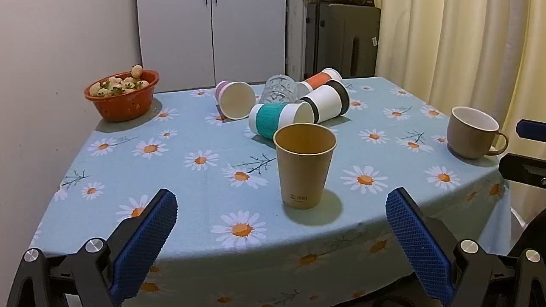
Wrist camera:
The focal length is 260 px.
(1) A point one quarter of the way from the brown paper cup at (311, 164) toward the beige mug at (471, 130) lies on which side of the brown paper cup at (311, 164), left or right?
A: left
B: right
Solution: B: right
(2) Which side of centre would the beige mug appear on in a copy of this photo wrongly mirrored left-to-right twice, left or right?
A: left
B: right
Solution: B: right
(3) If the handle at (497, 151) were in the middle of the frame, which direction, right or left, would the camera turn to put the brown paper cup at (311, 164) there instead?
A: left
B: right
Solution: A: left
(4) A hand sweeping in sideways from the right side of the frame would come level with which one first, the handle or the teal-banded cup at (266, 119)?
A: the handle
B: the teal-banded cup
Solution: A: the handle
(5) Were the two exactly the same model, which would appear tinier in this gripper's view, the brown paper cup at (311, 164) or the teal-banded cup at (266, 119)?
A: the brown paper cup
B: the teal-banded cup
Solution: B: the teal-banded cup
